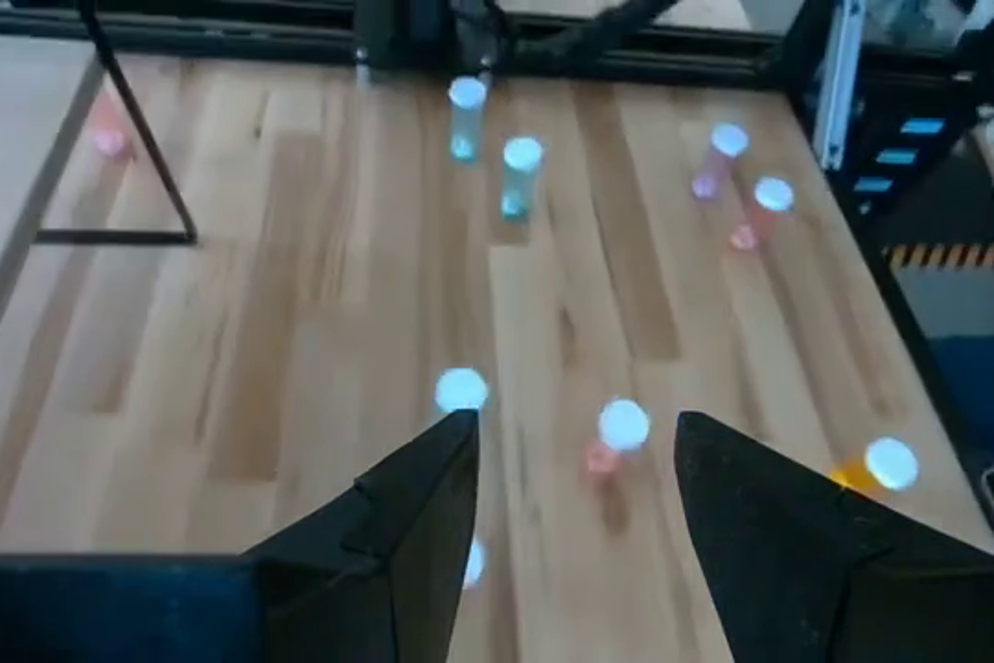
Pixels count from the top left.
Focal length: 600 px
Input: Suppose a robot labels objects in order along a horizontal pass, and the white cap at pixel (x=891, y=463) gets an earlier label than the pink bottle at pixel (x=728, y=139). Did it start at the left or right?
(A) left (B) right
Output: B
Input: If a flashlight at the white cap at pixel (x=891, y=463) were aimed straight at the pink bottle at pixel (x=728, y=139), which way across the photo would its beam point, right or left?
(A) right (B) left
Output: B
